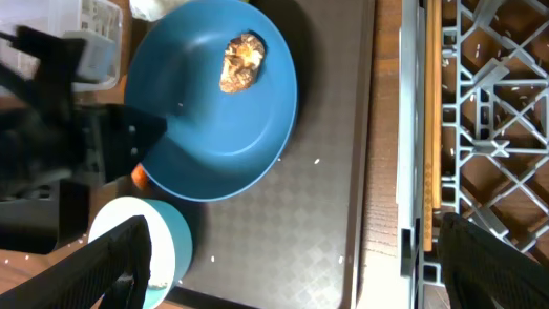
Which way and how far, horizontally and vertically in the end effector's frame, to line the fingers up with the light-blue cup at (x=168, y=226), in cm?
left 13.3; down 17.4

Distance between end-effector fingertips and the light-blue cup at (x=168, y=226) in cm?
29.6

